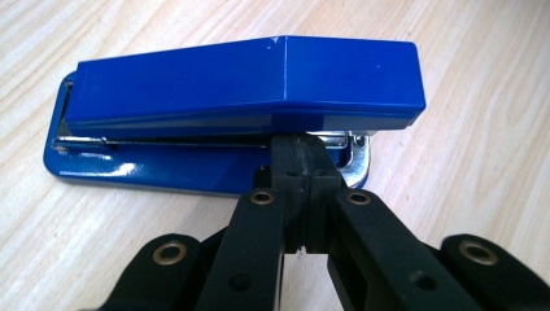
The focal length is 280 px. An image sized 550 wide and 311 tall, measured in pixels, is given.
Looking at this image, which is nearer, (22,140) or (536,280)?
(536,280)

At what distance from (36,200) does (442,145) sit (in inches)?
7.32

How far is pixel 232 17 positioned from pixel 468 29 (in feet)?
0.458

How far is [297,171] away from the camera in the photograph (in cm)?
8.0

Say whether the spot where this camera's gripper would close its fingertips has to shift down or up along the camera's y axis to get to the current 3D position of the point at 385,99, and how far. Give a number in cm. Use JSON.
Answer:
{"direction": "up", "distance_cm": 2.0}

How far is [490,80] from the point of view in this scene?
6.24 inches

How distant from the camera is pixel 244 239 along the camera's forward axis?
0.060m

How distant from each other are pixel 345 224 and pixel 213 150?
0.214ft

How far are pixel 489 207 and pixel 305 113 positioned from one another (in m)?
0.114

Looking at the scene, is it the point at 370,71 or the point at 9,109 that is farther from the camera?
the point at 9,109

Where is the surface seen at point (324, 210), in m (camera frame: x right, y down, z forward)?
(0.014, 0.016, 0.080)

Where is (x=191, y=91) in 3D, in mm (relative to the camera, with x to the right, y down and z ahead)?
(-26, -20, 88)

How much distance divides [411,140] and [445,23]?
0.082m

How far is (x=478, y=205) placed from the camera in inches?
5.37

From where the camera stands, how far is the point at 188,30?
0.143 meters

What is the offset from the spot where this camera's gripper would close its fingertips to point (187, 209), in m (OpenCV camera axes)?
(-0.047, 0.021, 0.008)

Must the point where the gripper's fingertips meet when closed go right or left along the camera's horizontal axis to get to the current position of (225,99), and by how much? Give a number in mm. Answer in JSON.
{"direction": "left", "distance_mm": 25}

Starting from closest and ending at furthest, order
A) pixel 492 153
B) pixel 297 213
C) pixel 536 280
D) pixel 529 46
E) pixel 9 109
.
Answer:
pixel 536 280 < pixel 297 213 < pixel 9 109 < pixel 492 153 < pixel 529 46

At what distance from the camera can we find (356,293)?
0.224 ft

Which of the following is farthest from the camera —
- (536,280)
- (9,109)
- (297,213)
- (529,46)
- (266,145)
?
(529,46)

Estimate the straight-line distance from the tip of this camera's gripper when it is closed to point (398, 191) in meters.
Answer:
0.055

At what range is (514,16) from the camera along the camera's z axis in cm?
17.5

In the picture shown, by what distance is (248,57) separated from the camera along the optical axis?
78mm

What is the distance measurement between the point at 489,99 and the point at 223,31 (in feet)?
0.490

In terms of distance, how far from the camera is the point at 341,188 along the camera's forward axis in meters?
0.080

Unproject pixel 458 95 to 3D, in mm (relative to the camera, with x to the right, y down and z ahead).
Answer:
(100, -33, 153)

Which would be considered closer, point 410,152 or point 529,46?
point 410,152
